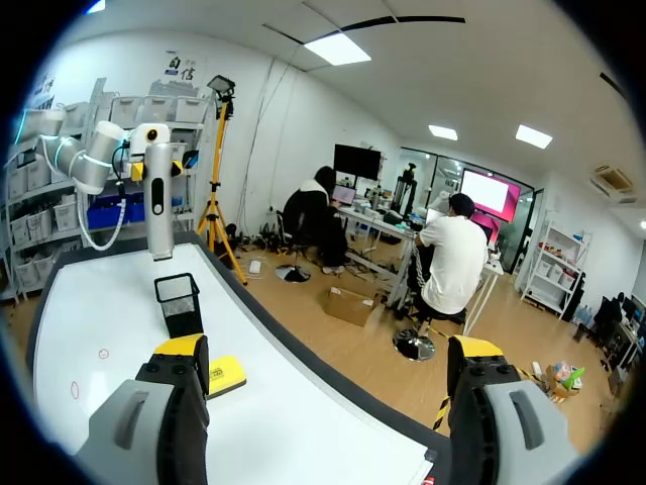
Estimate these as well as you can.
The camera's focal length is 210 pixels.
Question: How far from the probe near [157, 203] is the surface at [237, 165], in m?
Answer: Estimated: 2.580 metres.

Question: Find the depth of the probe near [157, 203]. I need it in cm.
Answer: Close to 24.0 centimetres.

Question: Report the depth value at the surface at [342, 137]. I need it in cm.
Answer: The depth is 365.1 centimetres.

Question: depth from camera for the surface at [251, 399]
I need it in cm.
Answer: I'd estimate 24.0 centimetres.

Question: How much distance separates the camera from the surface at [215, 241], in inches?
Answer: It's 79.9 inches away.

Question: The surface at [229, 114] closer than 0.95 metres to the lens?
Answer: No

